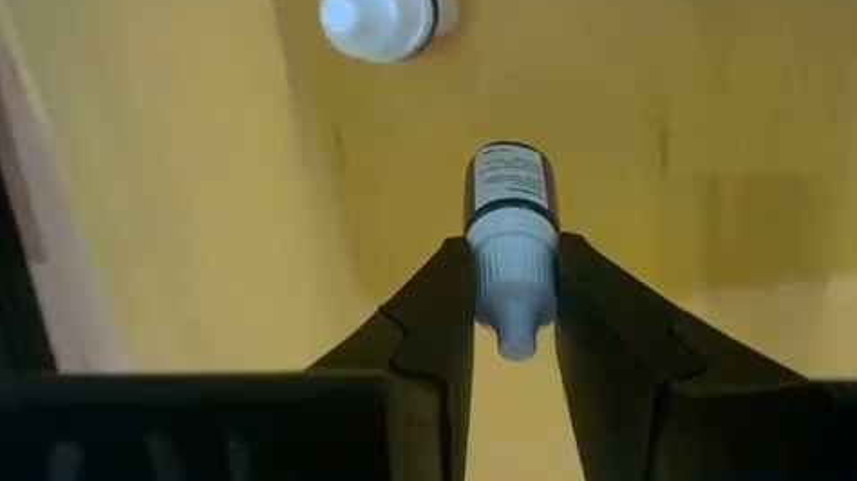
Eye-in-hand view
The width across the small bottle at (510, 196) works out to 1.3 centimetres.
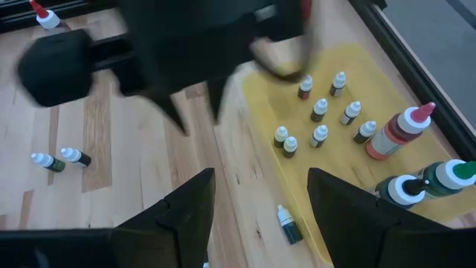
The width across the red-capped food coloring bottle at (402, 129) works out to 3.4 centimetres.
